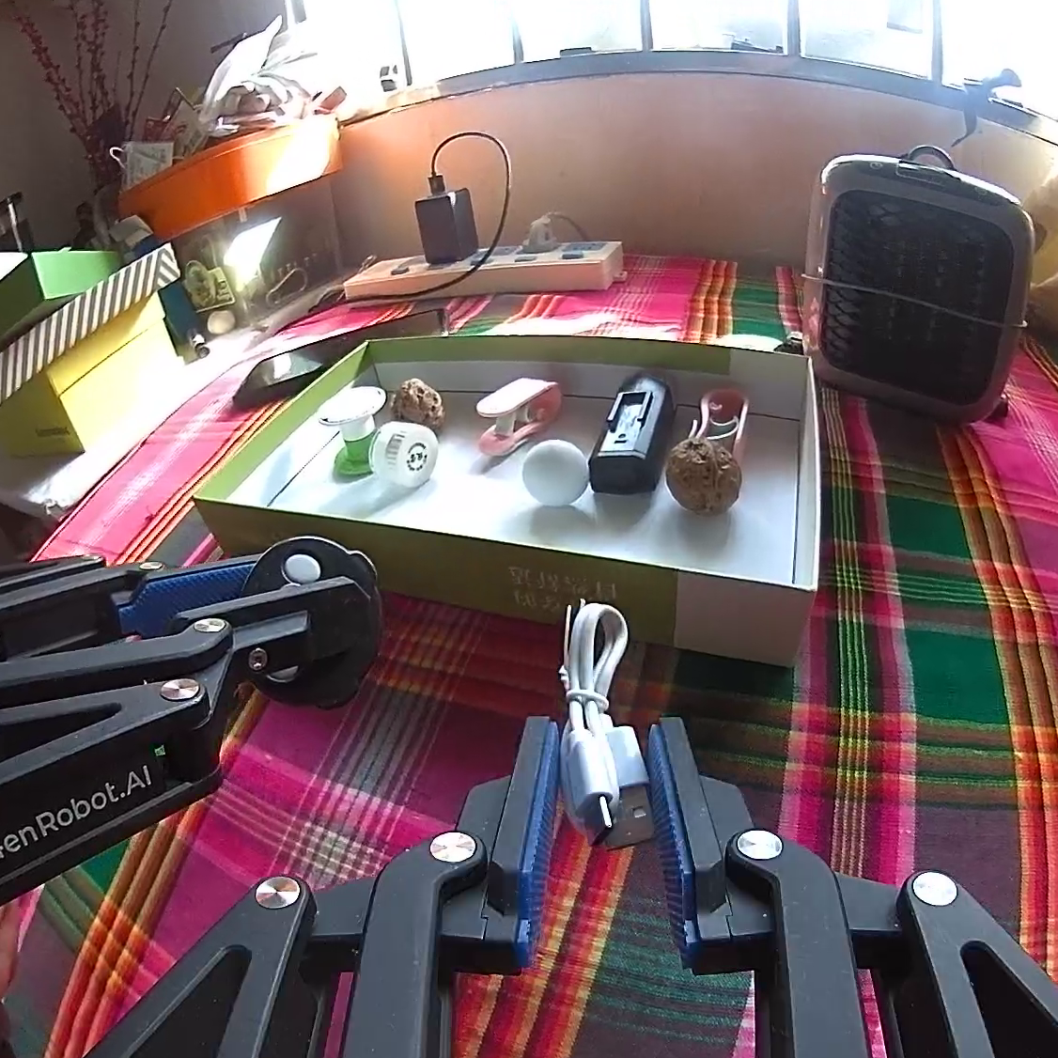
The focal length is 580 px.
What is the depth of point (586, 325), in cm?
35.8
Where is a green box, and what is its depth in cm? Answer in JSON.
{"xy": [723, 584], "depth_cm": 15.0}
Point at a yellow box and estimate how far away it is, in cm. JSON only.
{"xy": [129, 338], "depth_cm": 36.6}
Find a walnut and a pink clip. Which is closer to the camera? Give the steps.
Walnut: pixel (703, 474), depth ≈ 20.1 cm
Pink clip: pixel (520, 407), depth ≈ 24.7 cm
Comparison: 20.1 < 24.7
Closer to the camera: walnut
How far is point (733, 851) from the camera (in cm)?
7.5
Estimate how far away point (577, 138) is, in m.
0.450
